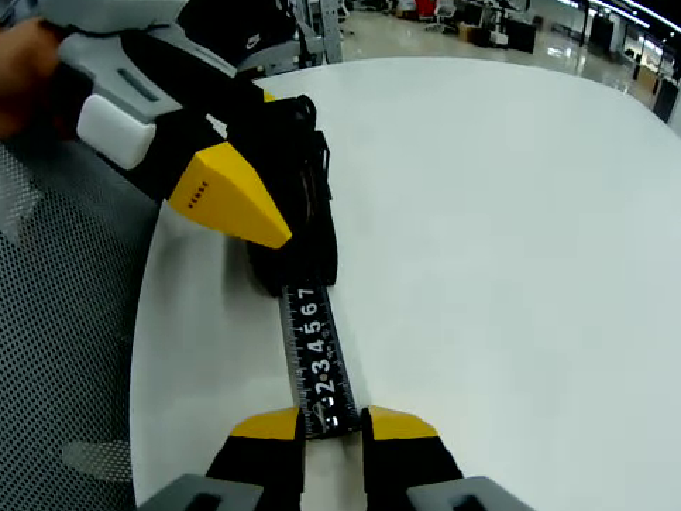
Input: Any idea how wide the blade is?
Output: approx. 1.0 inches
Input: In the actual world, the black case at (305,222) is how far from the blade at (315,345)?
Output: approx. 2.2 inches
